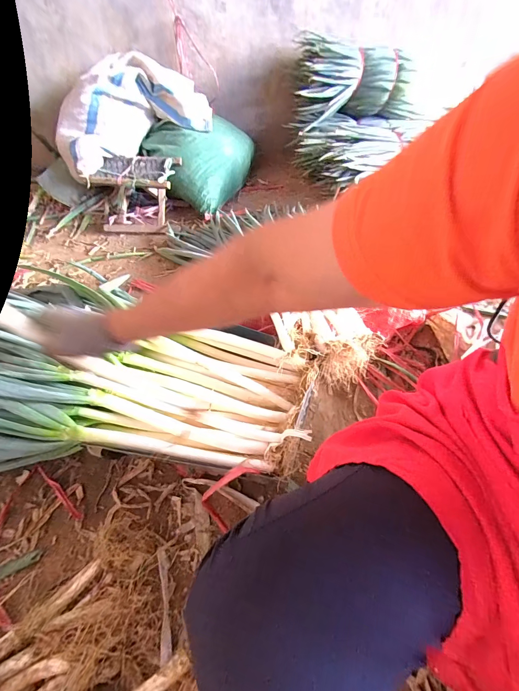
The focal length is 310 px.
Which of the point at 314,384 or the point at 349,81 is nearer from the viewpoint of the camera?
the point at 314,384

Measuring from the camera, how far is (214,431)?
0.570 meters

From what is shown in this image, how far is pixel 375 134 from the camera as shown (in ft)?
3.933

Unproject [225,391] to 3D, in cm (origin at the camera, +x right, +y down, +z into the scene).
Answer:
(-7.2, 9.8, 67.1)

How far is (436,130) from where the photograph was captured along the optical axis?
160 millimetres

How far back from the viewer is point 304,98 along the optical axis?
4.517 feet

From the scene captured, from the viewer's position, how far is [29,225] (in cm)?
140.4

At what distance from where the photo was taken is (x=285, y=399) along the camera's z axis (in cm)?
65.0

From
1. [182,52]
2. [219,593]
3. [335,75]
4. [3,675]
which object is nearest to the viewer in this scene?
[219,593]

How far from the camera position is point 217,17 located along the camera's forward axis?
142.9 cm

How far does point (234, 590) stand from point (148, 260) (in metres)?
1.149

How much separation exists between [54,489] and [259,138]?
173.1cm

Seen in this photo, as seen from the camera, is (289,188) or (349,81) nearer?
(349,81)

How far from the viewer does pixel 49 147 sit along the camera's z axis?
1.730 m

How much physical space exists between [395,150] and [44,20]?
5.379 ft

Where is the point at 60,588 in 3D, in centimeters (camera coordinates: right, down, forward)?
(-32.9, 40.3, 51.9)

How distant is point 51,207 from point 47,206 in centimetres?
1.7

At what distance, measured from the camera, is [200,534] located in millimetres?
577

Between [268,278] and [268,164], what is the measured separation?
1691 millimetres

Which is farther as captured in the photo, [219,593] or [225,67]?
[225,67]

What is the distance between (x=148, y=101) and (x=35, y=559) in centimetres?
162.1

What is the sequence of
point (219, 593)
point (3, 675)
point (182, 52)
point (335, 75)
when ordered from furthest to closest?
point (182, 52) → point (335, 75) → point (3, 675) → point (219, 593)

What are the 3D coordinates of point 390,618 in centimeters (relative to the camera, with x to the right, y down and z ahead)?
(8.7, 18.2, 20.8)
